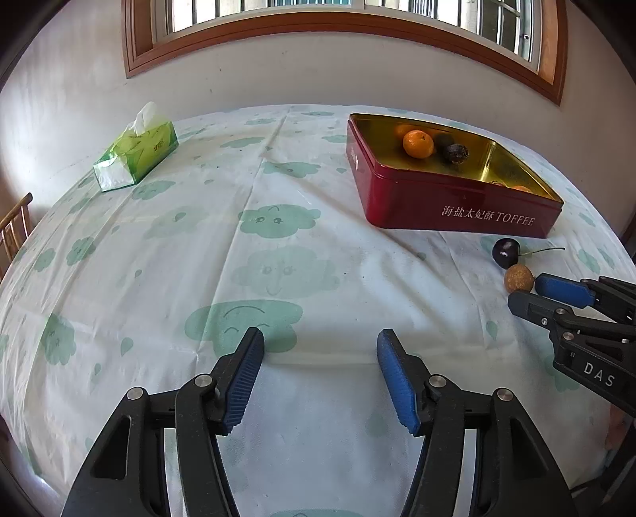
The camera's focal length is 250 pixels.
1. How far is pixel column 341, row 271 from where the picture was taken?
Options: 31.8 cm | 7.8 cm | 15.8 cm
15.8 cm
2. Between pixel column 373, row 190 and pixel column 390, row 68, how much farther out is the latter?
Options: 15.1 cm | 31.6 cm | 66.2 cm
31.6 cm
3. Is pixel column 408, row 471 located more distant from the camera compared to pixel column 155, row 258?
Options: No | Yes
No
